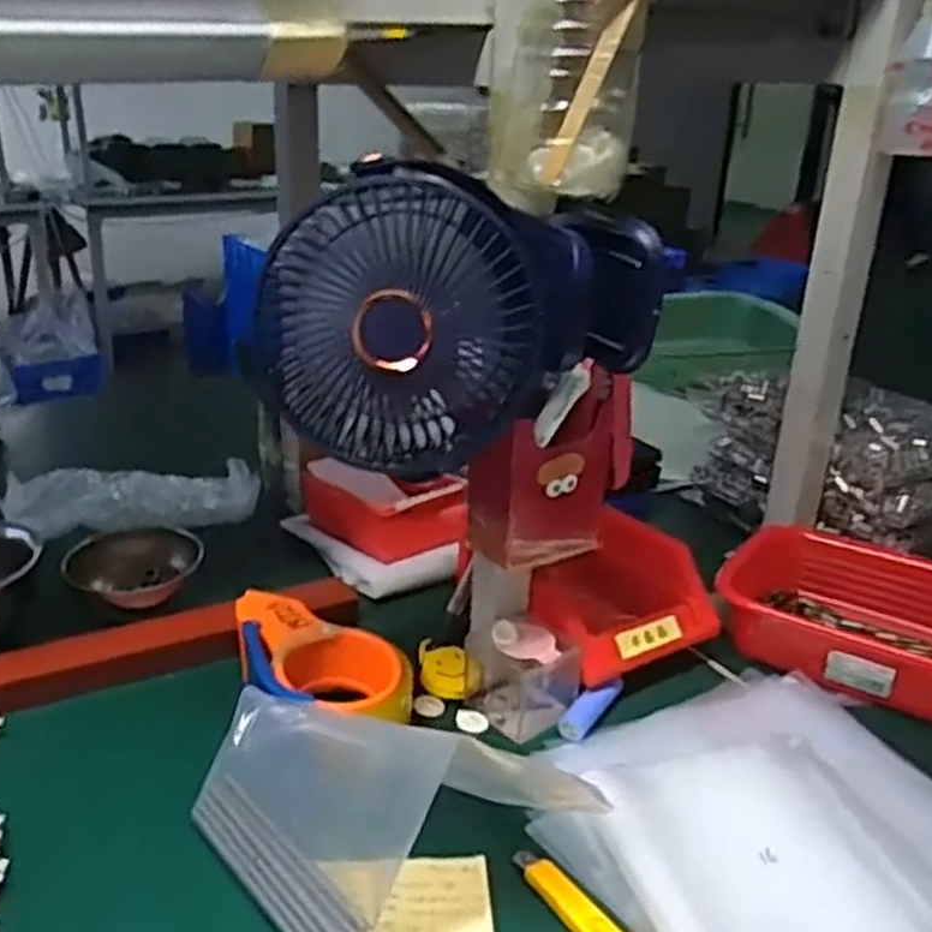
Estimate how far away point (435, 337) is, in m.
0.46
